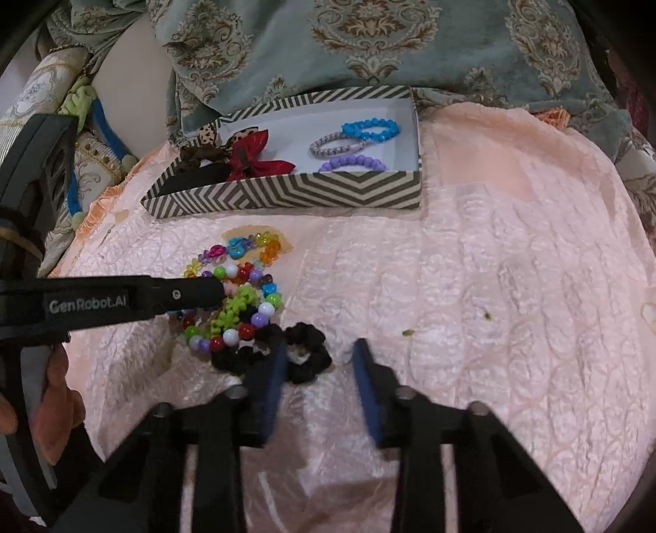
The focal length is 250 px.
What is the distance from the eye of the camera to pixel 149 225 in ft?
0.90

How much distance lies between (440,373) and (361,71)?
397 millimetres

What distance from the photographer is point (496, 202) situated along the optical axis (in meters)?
0.16

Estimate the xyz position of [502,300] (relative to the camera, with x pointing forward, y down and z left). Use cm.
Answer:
(11.6, 1.2, -10.7)

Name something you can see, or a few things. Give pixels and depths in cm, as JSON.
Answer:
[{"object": "black scrunchie", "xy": [308, 349], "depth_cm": 12.4}, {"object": "striped box", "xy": [287, 191], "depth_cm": 19.3}]

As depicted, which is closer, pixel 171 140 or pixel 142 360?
pixel 142 360

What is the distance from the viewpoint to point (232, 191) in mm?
208

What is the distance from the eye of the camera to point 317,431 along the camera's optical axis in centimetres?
10.2

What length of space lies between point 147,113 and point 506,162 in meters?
0.85

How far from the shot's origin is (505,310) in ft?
0.37

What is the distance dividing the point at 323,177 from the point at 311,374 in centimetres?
13.3

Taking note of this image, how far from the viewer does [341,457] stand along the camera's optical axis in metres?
0.09

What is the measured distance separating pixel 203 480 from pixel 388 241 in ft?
0.53

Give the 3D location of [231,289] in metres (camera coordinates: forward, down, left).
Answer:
(0.163, 0.006, 0.058)

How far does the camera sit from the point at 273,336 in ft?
0.40

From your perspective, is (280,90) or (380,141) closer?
(380,141)

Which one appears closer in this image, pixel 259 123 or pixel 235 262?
pixel 235 262

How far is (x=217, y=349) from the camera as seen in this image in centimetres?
12.7
